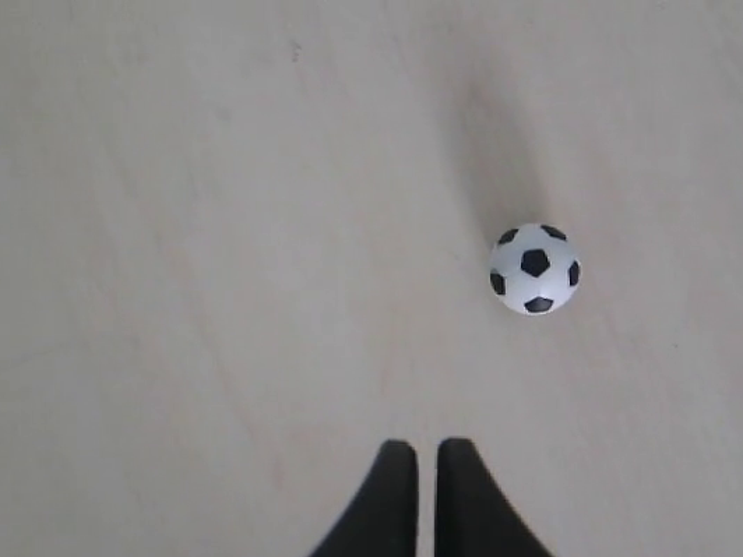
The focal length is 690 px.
Q1. I'm curious how wide the soccer ball is.
A) 1.3 inches B) 0.4 inches C) 0.7 inches
A1. A)

Q2. What is the depth value of the soccer ball?
A) 4.5 inches B) 9.8 inches C) 2.1 inches
A2. B)

